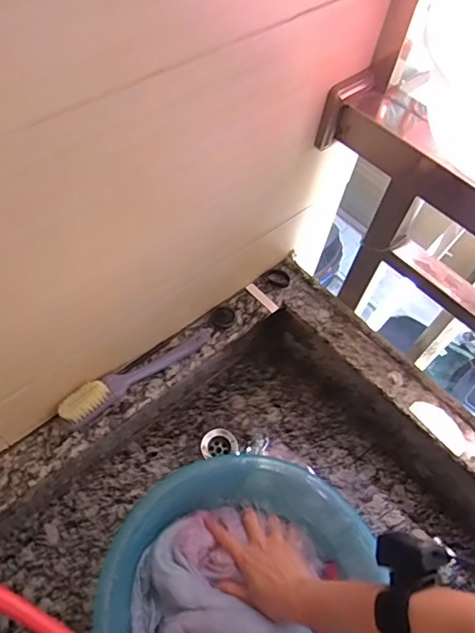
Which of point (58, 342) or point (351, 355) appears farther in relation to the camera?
point (351, 355)

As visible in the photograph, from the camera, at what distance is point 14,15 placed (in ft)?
1.195

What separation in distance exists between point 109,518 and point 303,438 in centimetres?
33.3

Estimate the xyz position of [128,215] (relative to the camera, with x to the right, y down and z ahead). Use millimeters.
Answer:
(-111, -103, 498)

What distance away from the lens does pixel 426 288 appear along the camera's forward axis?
2.102 ft

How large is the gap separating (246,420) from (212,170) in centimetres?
44.6

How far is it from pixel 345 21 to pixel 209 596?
2.204 ft

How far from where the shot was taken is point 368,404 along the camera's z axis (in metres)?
0.815

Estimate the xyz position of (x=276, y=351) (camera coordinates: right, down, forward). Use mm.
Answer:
(73, 66, 915)

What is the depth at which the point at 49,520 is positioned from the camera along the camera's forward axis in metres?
0.716

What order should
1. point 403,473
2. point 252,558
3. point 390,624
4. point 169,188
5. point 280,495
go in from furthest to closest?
1. point 403,473
2. point 280,495
3. point 252,558
4. point 169,188
5. point 390,624

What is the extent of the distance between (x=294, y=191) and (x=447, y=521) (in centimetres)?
55.6

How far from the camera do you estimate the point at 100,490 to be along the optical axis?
0.743 meters

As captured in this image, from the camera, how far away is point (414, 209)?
0.585 meters

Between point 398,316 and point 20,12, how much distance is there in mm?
937

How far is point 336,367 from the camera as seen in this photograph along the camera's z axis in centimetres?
81.1

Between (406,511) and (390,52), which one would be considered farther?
(406,511)

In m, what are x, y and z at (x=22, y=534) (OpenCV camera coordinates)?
(-0.313, 0.317, 0.704)

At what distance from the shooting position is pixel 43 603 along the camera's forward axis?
65.7 cm

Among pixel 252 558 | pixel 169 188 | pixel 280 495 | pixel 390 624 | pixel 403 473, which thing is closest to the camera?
pixel 390 624

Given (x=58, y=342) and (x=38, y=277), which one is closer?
(x=38, y=277)

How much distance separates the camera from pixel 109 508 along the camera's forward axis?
2.394ft

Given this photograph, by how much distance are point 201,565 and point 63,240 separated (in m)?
0.471
